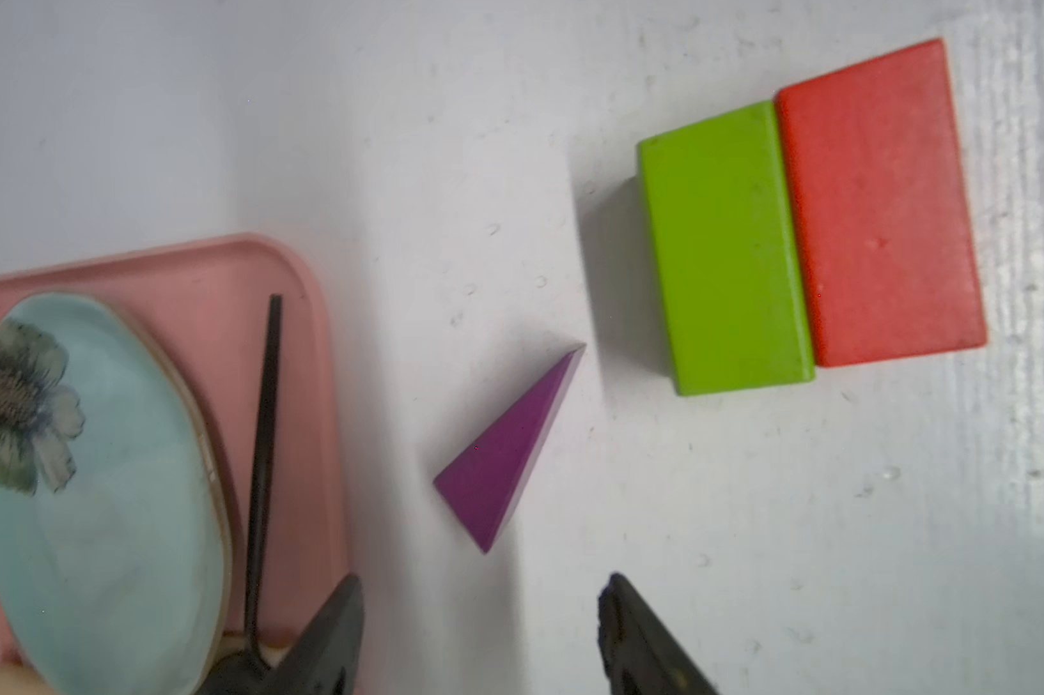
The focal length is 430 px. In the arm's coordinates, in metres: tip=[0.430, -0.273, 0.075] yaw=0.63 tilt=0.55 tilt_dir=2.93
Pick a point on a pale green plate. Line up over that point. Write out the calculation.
Pale green plate: pixel (93, 479)
Where the gripper would land: (547, 488)
Error right in the picture ≈ -0.238 m
Error up in the picture ≈ -0.022 m (as if seen from straight overhead; perspective puts the point's pixel above the landing spot)
Picture right, in the arm's axes = (cos(yaw), sin(yaw)) = (cos(0.63), sin(0.63)) = (0.808, 0.589)
Picture up, in the arm's axes = (-sin(yaw), cos(yaw)) = (-0.589, 0.808)
Move = error right × picture right + error up × picture up = -0.238 × (0.808, 0.589) + (-0.022) × (-0.589, 0.808) = (-0.179, -0.158) m
Goal = tip + move = (0.430, -0.273) + (-0.179, -0.158) = (0.251, -0.431) m
Distance to move = √((-0.179)² + (-0.158)²) = 0.239 m
Lined up before moving (within 0.02 m)? 0.239 ≥ 0.02, so no
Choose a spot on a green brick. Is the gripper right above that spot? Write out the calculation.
Green brick: pixel (711, 168)
Where the gripper would land: (547, 488)
Error right in the picture ≈ 0.046 m
Error up in the picture ≈ 0.088 m
Picture right, in the arm's axes = (cos(yaw), sin(yaw)) = (cos(0.63), sin(0.63)) = (0.808, 0.589)
Picture up, in the arm's axes = (-sin(yaw), cos(yaw)) = (-0.589, 0.808)
Move = error right × picture right + error up × picture up = 0.046 × (0.808, 0.589) + 0.088 × (-0.589, 0.808) = (-0.015, 0.098) m
Goal = tip + move = (0.430, -0.273) + (-0.015, 0.098) = (0.415, -0.175) m
Distance to move = √((-0.015)² + 0.098²) = 0.099 m
Lined up (within 0.02 m)? 0.099 ≥ 0.02, so no
